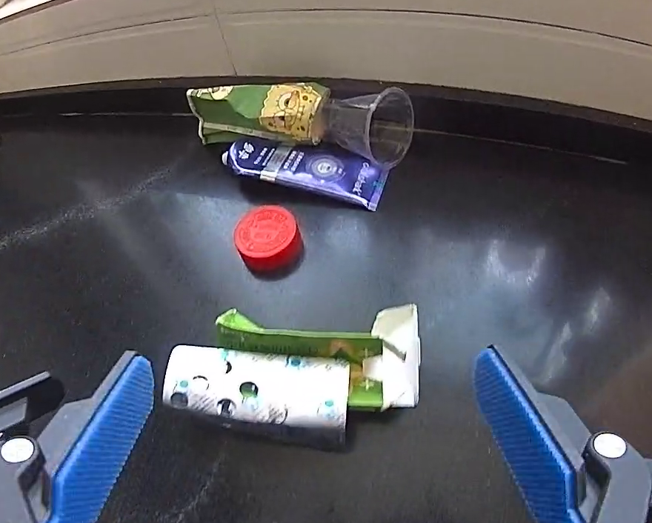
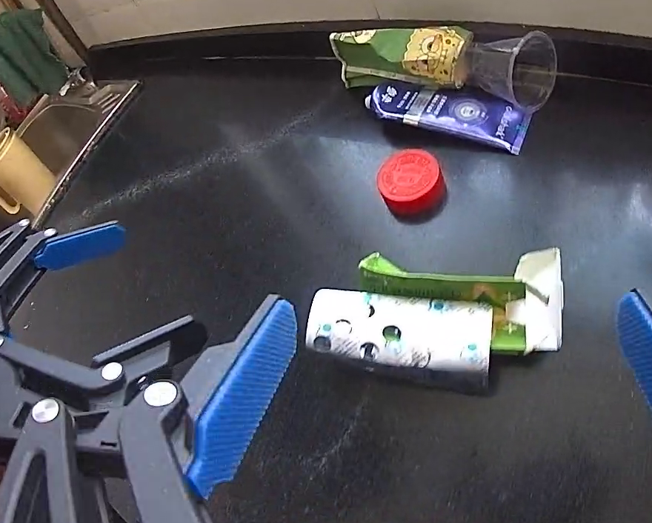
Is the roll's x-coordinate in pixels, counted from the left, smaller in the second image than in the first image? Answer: no
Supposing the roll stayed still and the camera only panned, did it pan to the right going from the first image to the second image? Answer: no
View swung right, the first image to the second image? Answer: no
